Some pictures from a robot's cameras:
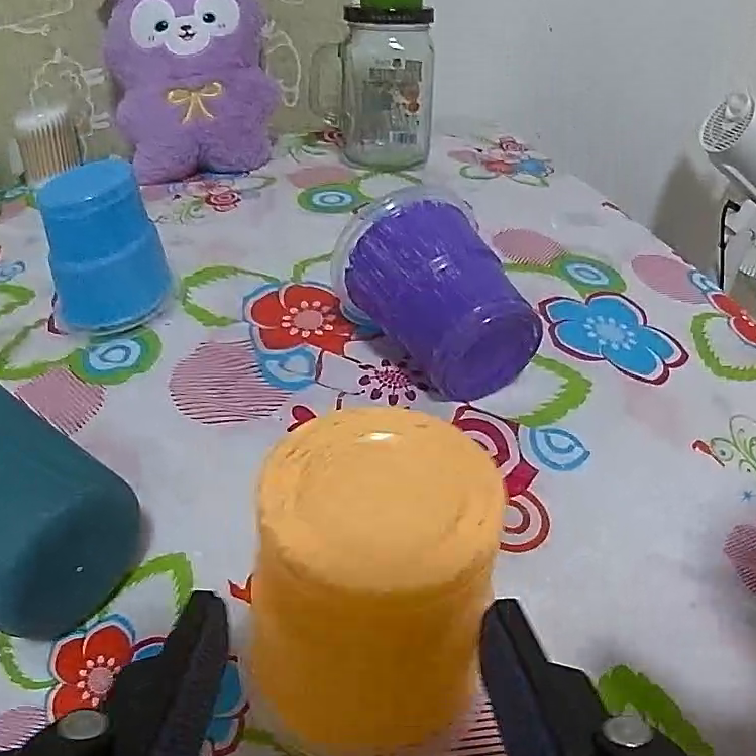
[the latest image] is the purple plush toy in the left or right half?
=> left
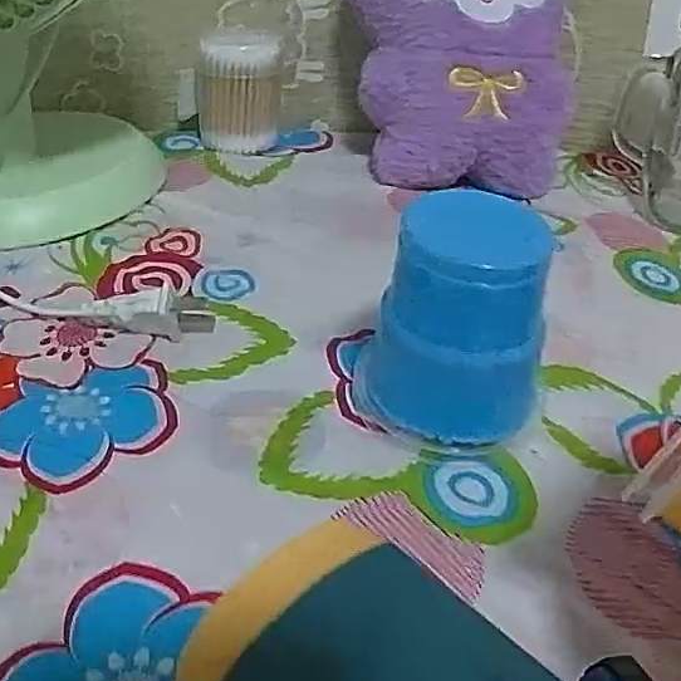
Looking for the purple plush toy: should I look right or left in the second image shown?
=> right
